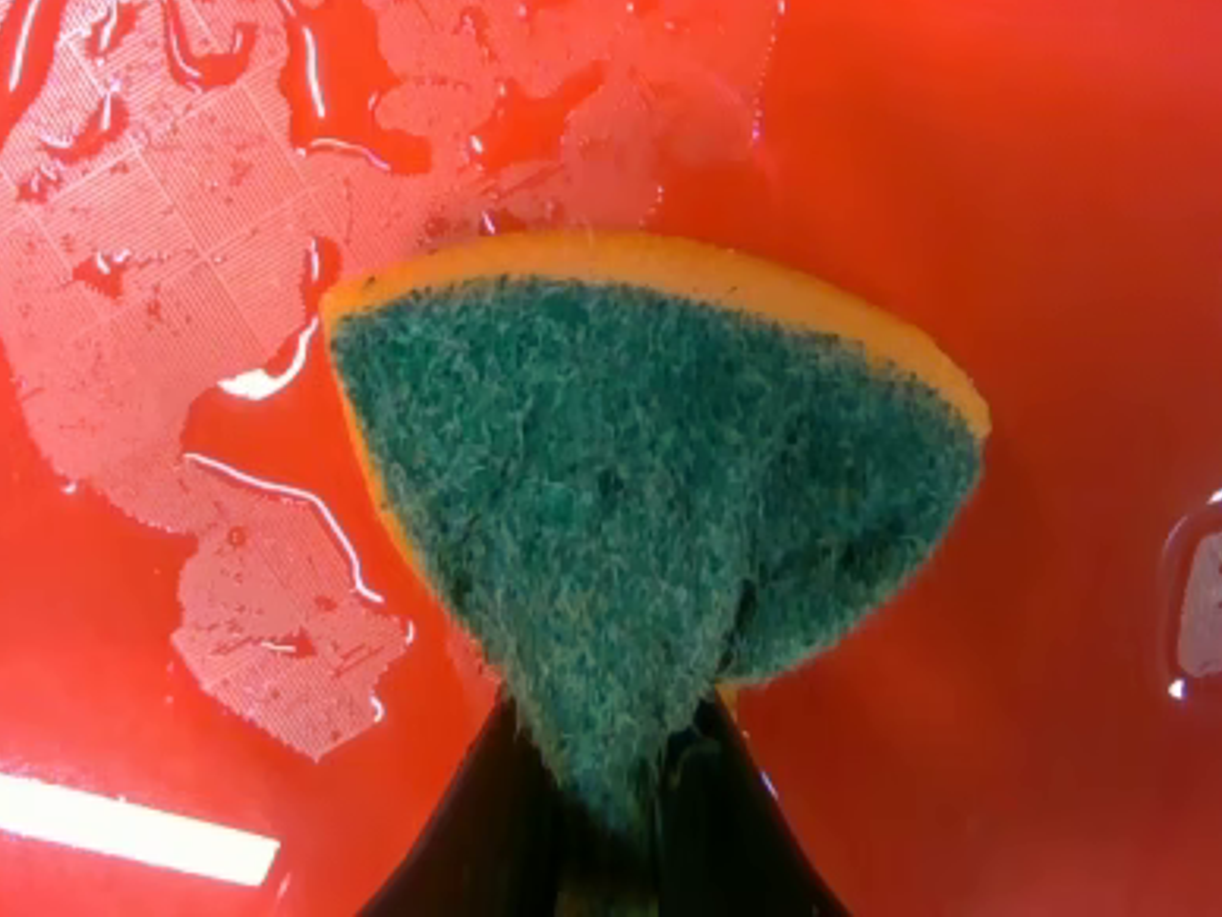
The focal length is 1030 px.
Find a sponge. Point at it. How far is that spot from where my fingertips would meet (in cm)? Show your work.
Where the fingertips would meet: at (604, 715), depth ≈ 9.5 cm
Sponge: at (666, 439), depth ≈ 8.2 cm
Forward = object depth − fingertip depth = 8.2 − 9.5 = -1.3 cm
Right of the fingertips ≈ 0.5 cm
Down from the fingertips ≈ -2.7 cm
Distance = √(forward² + right² + down²) = √((-1.3)² + 0.5² + (-2.7)²) = 3.0 cm
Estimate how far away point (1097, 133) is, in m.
0.105
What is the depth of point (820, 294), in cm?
9.9
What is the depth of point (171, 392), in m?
0.104
